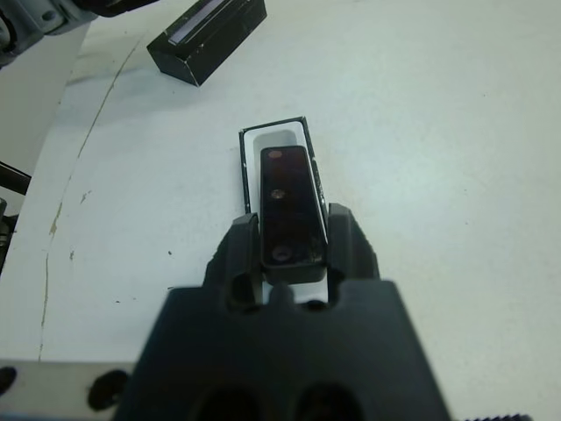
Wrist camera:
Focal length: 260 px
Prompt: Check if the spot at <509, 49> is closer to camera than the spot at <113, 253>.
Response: No

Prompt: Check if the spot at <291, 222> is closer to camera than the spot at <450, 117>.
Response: Yes

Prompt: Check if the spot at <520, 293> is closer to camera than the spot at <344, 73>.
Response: Yes

